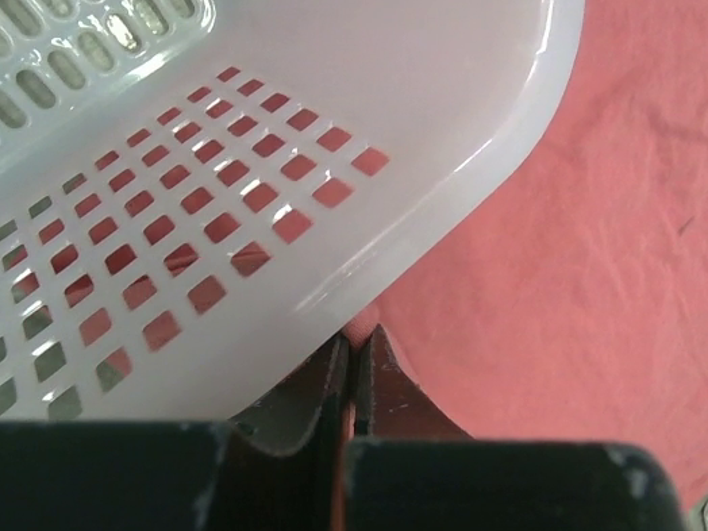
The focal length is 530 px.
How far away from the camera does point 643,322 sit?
364mm

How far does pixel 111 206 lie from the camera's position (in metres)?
0.138

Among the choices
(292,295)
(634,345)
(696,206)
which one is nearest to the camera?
(292,295)

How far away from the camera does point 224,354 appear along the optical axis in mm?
98

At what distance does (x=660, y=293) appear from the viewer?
361mm

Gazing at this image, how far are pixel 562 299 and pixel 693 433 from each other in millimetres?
308

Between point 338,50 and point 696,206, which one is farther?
point 696,206

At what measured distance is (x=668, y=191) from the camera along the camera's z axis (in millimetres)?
322

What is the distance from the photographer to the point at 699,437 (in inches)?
19.63

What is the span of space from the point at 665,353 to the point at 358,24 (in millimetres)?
376

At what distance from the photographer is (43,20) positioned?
0.151 metres

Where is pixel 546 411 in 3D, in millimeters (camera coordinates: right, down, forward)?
(127, 96, 341)

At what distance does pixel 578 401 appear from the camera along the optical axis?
14.07 inches

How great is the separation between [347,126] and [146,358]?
68 millimetres

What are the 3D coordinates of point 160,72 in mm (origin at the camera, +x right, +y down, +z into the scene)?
(-60, -60, 167)

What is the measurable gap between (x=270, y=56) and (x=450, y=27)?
58 mm

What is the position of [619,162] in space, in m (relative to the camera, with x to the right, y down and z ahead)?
(0.149, -0.058, 0.289)

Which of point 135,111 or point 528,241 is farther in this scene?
point 528,241

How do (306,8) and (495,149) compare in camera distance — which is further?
(306,8)

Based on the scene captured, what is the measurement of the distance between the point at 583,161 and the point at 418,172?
0.200 meters

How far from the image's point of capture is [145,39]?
0.164 metres

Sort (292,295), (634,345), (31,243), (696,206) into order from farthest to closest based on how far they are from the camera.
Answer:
(634,345) → (696,206) → (31,243) → (292,295)

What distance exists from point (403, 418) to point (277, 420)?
0.019 metres
